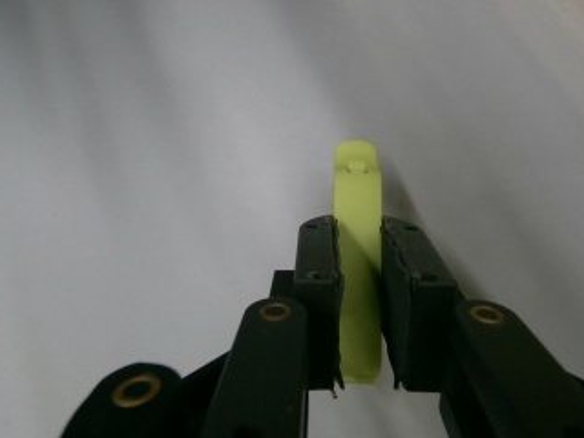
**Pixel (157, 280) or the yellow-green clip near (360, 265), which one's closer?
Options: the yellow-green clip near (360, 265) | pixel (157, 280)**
the yellow-green clip near (360, 265)

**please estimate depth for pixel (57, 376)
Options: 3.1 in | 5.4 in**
5.4 in

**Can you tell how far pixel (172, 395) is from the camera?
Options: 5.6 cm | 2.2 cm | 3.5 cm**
5.6 cm

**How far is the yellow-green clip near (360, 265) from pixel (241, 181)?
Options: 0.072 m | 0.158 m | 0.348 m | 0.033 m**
0.072 m

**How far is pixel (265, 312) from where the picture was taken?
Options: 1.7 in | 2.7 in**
2.7 in

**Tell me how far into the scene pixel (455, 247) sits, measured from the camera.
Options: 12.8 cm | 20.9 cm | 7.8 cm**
12.8 cm

